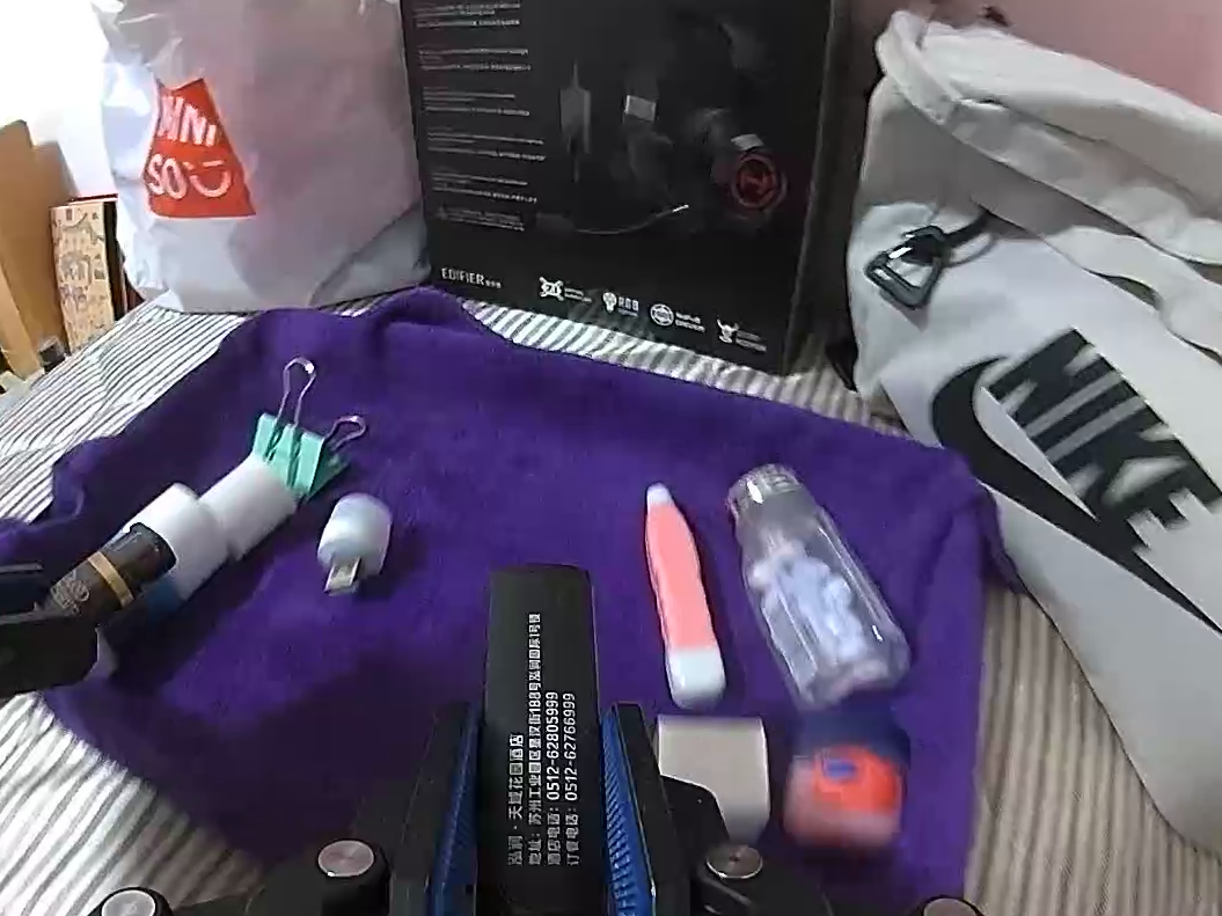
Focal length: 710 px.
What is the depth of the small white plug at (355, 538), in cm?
24.6
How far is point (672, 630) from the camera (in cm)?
21.3
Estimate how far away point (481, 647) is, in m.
0.224
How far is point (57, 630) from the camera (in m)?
0.134
